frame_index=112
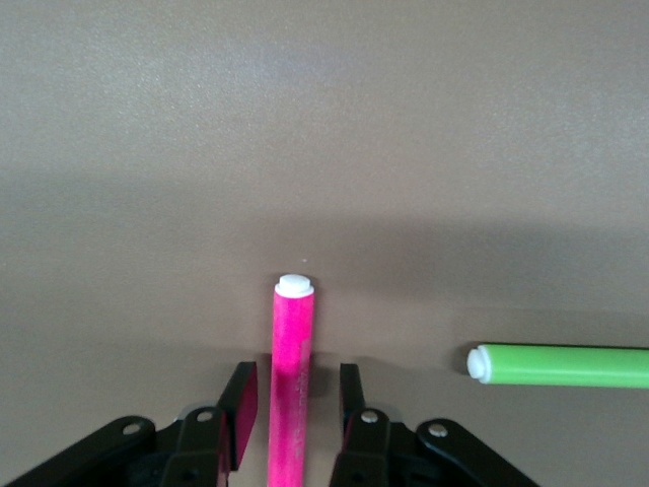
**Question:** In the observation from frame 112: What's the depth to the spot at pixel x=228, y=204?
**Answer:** 0.155 m

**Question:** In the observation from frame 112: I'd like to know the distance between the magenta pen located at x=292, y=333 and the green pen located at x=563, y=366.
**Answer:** 0.107 m

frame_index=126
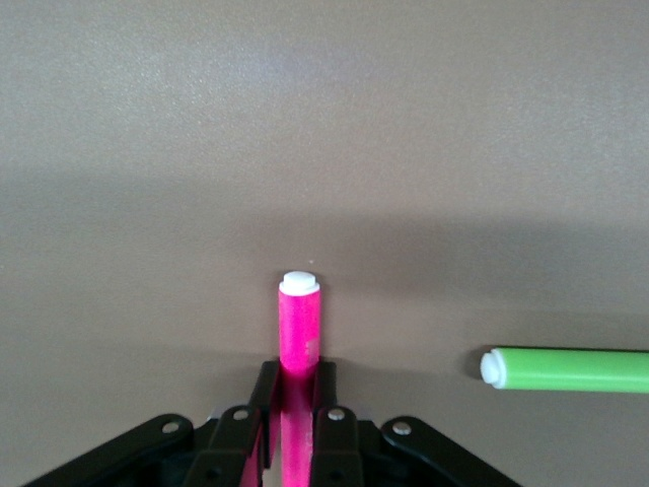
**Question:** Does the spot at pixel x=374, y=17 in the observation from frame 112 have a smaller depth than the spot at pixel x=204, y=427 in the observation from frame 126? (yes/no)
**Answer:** no

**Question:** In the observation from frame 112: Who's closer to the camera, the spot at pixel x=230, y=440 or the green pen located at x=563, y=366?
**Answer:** the spot at pixel x=230, y=440

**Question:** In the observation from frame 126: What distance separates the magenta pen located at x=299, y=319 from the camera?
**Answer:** 0.144 m

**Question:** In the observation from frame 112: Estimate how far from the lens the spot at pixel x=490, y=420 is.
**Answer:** 0.169 m

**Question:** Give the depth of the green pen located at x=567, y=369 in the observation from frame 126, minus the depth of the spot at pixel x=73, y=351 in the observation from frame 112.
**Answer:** -0.023 m

